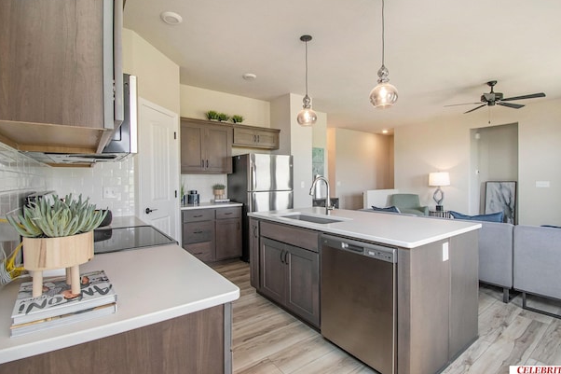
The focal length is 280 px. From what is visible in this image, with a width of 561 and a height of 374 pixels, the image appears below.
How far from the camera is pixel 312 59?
345 cm

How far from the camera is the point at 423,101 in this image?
5.22 metres

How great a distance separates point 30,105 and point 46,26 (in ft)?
0.64

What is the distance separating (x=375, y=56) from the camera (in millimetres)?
3357

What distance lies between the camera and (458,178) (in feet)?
20.9

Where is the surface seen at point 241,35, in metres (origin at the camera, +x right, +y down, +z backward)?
(-0.41, -1.60, -2.90)

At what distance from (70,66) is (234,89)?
4.08 m

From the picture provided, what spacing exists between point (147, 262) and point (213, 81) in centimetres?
357

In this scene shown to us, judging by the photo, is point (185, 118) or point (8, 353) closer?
point (8, 353)

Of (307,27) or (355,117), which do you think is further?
(355,117)

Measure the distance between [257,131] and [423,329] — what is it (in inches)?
151

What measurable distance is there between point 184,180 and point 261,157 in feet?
4.25

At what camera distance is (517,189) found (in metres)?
5.79

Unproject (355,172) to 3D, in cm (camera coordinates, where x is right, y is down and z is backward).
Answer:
(218, -44, -807)

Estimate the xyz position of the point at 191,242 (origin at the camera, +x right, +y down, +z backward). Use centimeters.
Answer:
(-126, 77, -390)

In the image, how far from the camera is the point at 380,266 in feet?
5.48

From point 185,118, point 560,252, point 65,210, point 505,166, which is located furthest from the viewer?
point 505,166

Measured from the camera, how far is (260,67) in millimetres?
3701

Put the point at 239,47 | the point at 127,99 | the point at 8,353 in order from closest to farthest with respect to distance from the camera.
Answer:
the point at 8,353 < the point at 127,99 < the point at 239,47

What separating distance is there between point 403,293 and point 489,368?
93 cm

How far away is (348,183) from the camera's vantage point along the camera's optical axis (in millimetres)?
7896

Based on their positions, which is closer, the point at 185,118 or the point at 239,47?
the point at 239,47

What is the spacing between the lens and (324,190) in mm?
5922
